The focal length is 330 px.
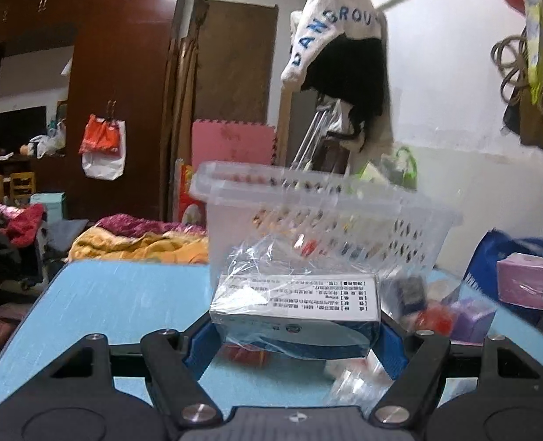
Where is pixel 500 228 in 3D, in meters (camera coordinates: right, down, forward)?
(0.647, 0.013, 0.768)

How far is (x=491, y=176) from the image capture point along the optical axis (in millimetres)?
801

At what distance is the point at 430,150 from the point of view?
1082 millimetres

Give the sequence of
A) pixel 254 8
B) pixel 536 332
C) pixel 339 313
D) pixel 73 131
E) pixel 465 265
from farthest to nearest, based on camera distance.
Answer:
pixel 254 8 → pixel 73 131 → pixel 465 265 → pixel 536 332 → pixel 339 313

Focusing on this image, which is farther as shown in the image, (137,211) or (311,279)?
(137,211)

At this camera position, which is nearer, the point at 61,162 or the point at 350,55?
the point at 350,55

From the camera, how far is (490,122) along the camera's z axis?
797 millimetres

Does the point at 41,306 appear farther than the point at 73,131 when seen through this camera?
No

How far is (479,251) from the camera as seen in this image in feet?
2.373

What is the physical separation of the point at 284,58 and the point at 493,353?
10.328 ft

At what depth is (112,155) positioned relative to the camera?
7.119 ft

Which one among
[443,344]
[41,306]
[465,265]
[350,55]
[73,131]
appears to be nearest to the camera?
[443,344]

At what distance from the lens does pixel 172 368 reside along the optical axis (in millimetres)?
81

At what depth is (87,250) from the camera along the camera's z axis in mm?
1070

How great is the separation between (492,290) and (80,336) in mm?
786

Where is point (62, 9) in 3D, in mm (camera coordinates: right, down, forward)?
(-1673, -1688, 1779)

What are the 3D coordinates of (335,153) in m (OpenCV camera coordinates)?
(0.351, -0.375, 1.772)

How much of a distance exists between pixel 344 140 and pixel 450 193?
0.684 m

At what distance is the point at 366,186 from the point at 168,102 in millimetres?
2346

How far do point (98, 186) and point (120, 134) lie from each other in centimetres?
42.9

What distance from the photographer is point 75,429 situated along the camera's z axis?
0.149 ft

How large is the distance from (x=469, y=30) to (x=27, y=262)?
1.582 m

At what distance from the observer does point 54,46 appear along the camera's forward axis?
2126 mm
